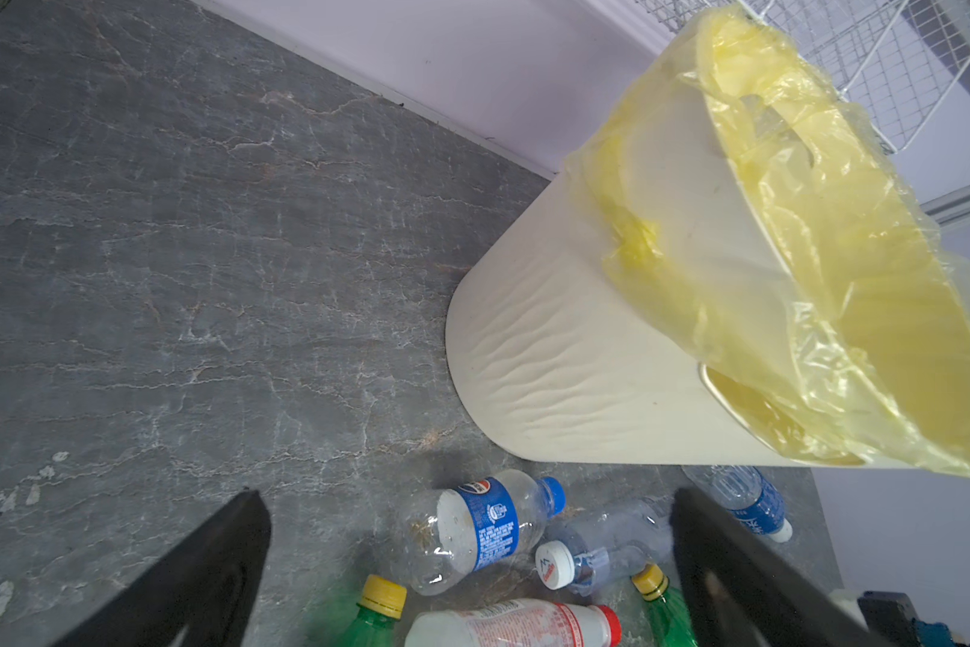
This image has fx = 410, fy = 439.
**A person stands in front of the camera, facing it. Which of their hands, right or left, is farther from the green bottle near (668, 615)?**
Right.

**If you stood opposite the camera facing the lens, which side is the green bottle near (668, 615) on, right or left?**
Left.

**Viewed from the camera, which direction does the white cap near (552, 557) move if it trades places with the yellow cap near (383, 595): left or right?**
Left.

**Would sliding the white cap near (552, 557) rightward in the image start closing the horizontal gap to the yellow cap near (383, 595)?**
No.

